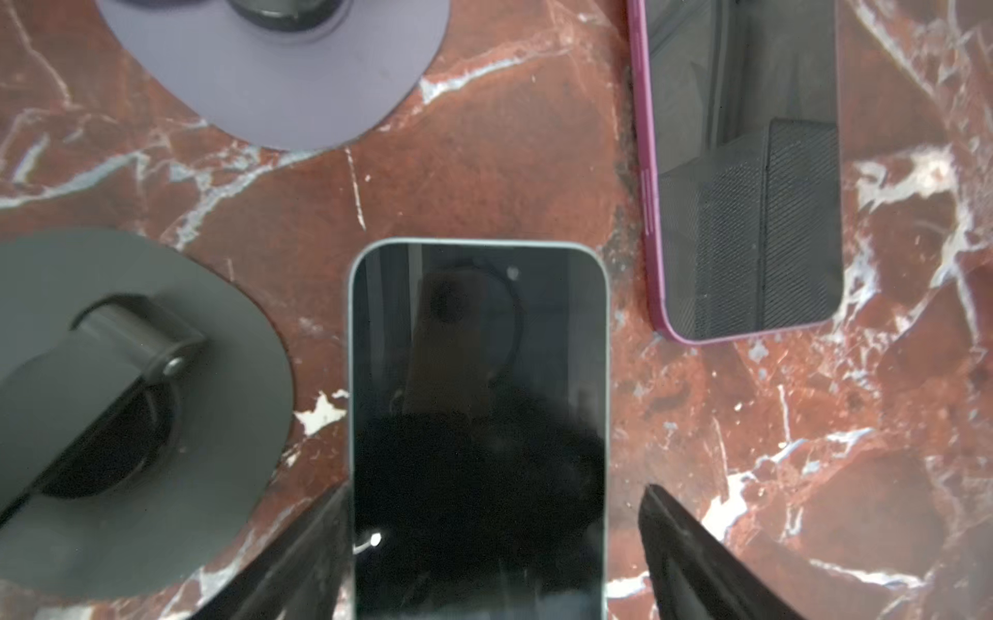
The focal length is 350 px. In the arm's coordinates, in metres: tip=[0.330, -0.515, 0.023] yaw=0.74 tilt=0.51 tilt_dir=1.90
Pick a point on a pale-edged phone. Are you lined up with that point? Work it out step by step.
Pale-edged phone: at (479, 429)
Spot straight below the gripper: (493, 501)
Error right in the picture ≈ -0.004 m
Error up in the picture ≈ 0.019 m
Picture right, in the arm's axes = (cos(yaw), sin(yaw)) = (cos(0.74), sin(0.74)) = (0.738, 0.674)
Picture up, in the arm's axes = (-sin(yaw), cos(yaw)) = (-0.674, 0.738)
Move = error right · picture right + error up · picture up = -0.004 · (0.738, 0.674) + 0.019 · (-0.674, 0.738) = (-0.016, 0.011) m
Goal = tip + move = (0.330, -0.515) + (-0.016, 0.011) = (0.314, -0.504) m
Distance to move = √((-0.016)² + 0.011²) = 0.019 m
Lined up (within 0.02 m)? 0.019 < 0.02, so yes
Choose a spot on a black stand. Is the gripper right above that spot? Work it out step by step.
Black stand: at (135, 402)
Spot straight below the gripper: (493, 501)
Error right in the picture ≈ -0.085 m
Error up in the picture ≈ 0.030 m
Picture right, in the arm's axes = (cos(yaw), sin(yaw)) = (cos(0.74), sin(0.74)) = (0.738, 0.674)
Picture up, in the arm's axes = (-sin(yaw), cos(yaw)) = (-0.674, 0.738)
Move = error right · picture right + error up · picture up = -0.085 · (0.738, 0.674) + 0.030 · (-0.674, 0.738) = (-0.083, -0.035) m
Goal = tip + move = (0.330, -0.515) + (-0.083, -0.035) = (0.247, -0.550) m
Distance to move = √((-0.083)² + (-0.035)²) = 0.090 m
Lined up (within 0.02 m)? 0.090 ≥ 0.02, so no
